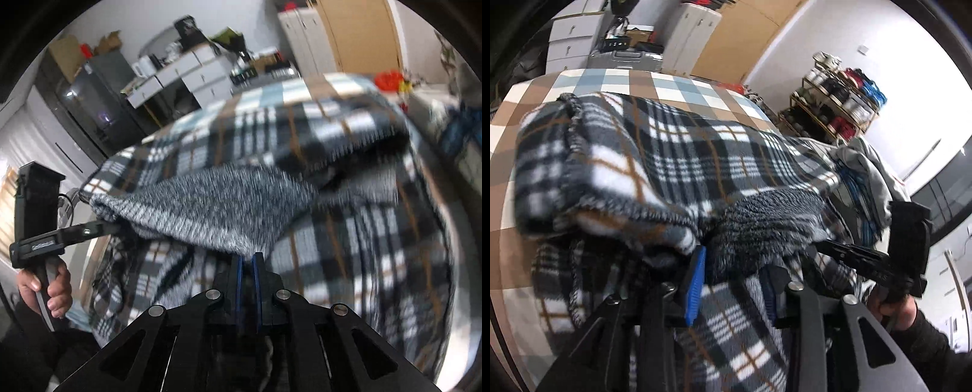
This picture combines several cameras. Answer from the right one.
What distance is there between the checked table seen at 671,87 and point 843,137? 128.8 centimetres
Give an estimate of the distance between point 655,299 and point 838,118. 154.4 centimetres
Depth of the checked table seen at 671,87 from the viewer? 39.7 centimetres
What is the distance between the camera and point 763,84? 181.2 centimetres
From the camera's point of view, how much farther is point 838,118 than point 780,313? 107.7 centimetres
